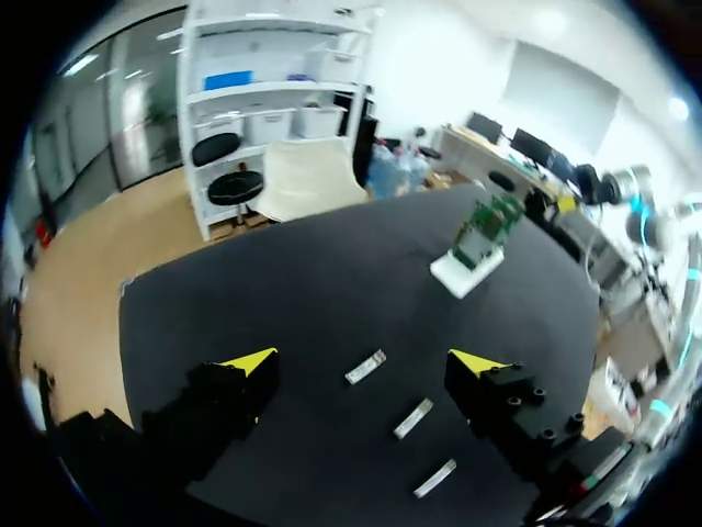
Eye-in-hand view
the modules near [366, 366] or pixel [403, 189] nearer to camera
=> The modules near [366, 366], I think.
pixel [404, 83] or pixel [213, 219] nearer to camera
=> Pixel [213, 219], I think.
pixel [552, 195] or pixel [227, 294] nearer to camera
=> Pixel [227, 294], I think.
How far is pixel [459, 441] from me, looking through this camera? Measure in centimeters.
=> Its depth is about 20.4 cm.
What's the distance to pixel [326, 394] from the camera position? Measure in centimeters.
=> About 23.1 cm from the camera.
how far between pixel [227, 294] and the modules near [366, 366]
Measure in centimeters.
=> Approximately 21.7 cm.
